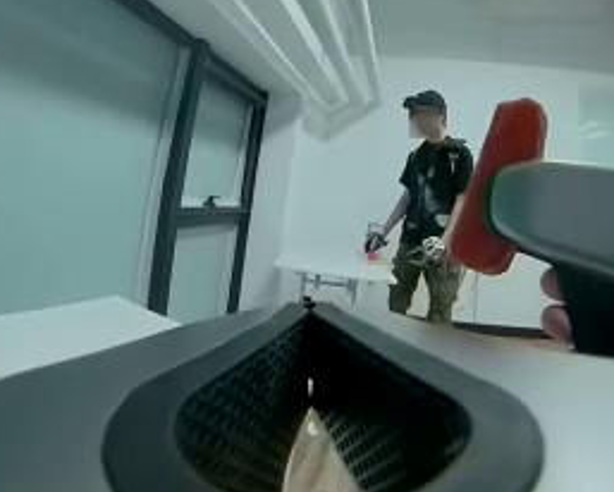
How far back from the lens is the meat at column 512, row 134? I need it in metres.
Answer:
Roughly 0.108 m.
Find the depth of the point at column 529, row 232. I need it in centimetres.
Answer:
Somewhere near 10.4 cm.
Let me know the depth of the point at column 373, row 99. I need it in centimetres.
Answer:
The depth is 296.2 cm.
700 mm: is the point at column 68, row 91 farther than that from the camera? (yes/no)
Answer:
yes
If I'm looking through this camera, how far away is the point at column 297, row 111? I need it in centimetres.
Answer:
About 232.7 cm.
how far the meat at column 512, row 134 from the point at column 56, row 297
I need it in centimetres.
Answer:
It's about 150.3 cm.
